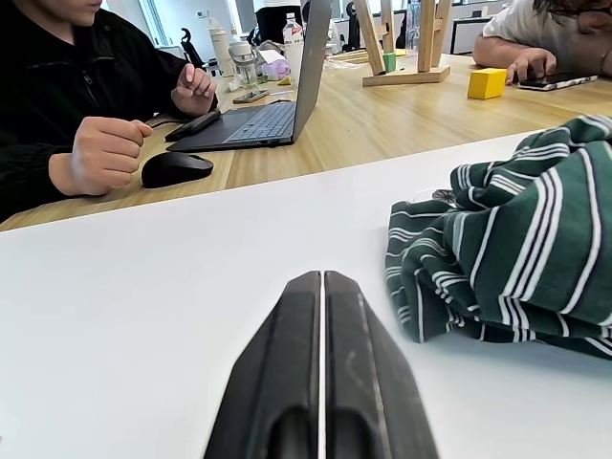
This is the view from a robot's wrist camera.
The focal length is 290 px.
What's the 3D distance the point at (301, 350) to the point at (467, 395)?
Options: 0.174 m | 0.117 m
0.117 m

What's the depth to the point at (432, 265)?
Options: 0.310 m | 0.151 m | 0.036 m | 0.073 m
0.151 m

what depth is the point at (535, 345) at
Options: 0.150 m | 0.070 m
0.150 m

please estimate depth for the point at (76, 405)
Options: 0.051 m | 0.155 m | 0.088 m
0.155 m

